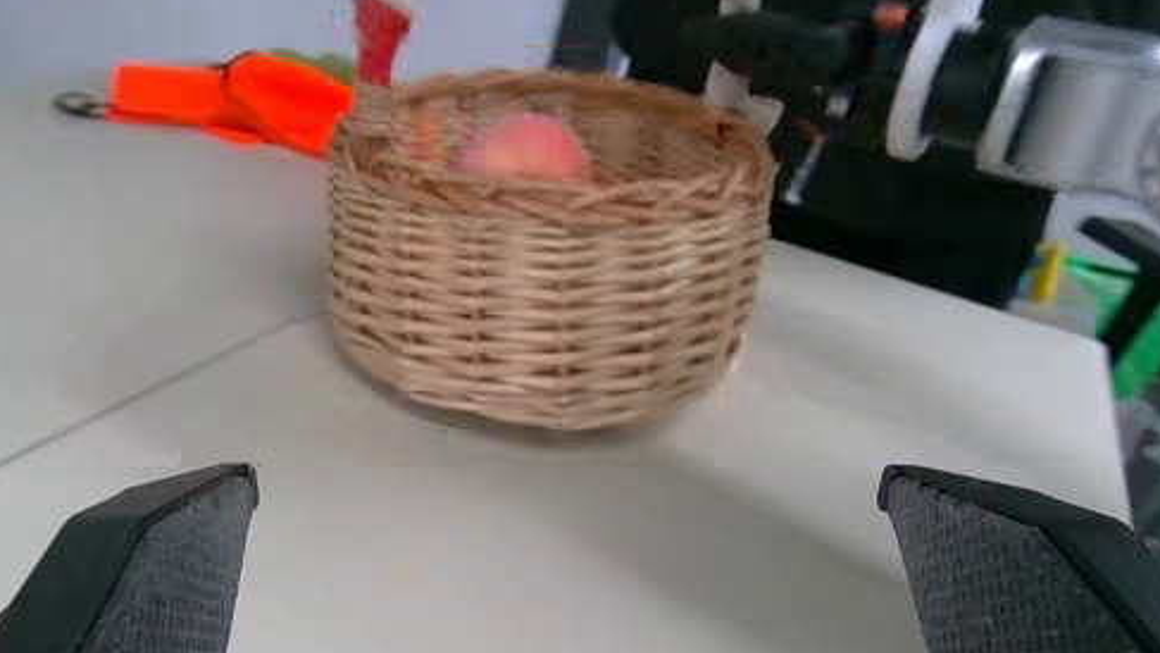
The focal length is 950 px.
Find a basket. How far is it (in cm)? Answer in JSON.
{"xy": [568, 308], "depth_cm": 34.5}
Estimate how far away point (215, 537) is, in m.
0.091
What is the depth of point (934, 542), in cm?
9.2
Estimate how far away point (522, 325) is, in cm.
34.9
